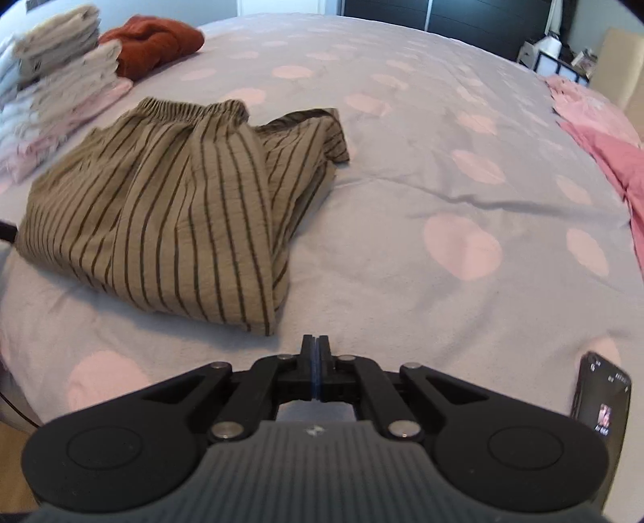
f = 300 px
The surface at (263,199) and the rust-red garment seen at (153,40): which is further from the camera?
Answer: rust-red garment seen at (153,40)
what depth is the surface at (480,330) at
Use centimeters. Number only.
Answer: 18.6
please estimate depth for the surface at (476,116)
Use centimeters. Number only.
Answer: 40.7
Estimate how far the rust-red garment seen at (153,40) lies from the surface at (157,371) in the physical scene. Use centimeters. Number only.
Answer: 67.8
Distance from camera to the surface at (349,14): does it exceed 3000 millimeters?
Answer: No
